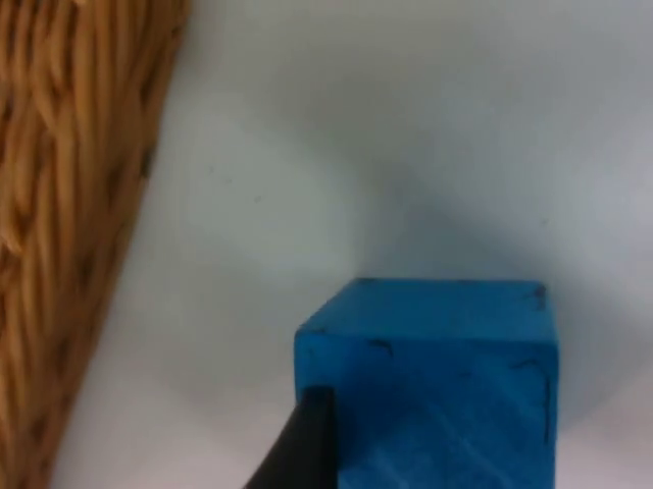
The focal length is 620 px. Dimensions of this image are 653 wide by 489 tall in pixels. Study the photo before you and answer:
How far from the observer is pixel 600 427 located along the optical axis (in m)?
0.151

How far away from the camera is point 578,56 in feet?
0.448

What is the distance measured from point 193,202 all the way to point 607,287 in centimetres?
10.5

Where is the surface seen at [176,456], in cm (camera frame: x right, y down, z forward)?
(-4.6, 5.9, 18.6)

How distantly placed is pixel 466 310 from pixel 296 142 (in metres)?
0.062

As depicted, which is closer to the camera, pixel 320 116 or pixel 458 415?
pixel 458 415

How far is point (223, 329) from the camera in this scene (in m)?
0.173

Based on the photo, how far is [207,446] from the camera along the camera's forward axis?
18.2cm

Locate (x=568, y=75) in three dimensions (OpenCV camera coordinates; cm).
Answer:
(5.2, -3.9, 13.8)

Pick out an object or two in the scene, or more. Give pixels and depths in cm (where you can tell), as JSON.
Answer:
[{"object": "basket wall", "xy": [60, 204]}, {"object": "blue cube", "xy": [429, 387], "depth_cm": 11.0}]

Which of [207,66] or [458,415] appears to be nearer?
[458,415]

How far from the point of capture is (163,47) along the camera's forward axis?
152mm

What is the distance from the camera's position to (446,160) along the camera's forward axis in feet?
0.486

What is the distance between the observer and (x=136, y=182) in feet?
0.537

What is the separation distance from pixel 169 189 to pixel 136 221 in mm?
14

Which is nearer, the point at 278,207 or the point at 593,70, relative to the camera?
the point at 593,70

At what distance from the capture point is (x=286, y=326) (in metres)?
0.168

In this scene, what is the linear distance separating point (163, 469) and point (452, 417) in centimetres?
11.1
